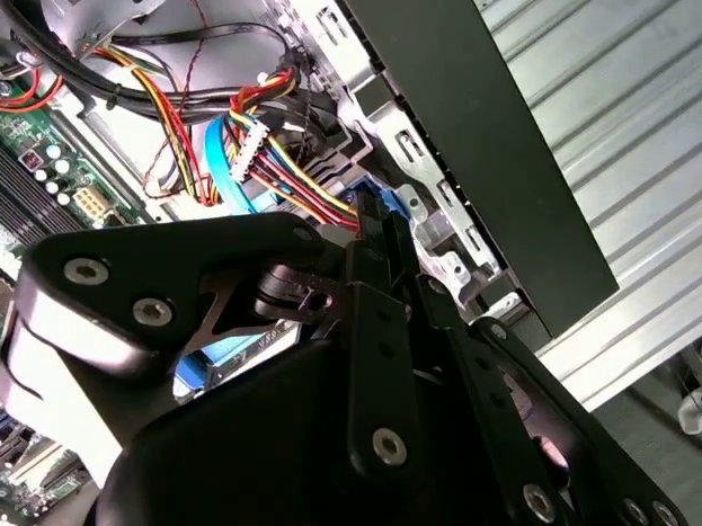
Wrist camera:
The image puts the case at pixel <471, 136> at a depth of sixteen centimetres.
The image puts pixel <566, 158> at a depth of thirty-six centimetres.
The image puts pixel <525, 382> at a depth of eleven centimetres.
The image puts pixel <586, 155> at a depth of thirty-seven centimetres.
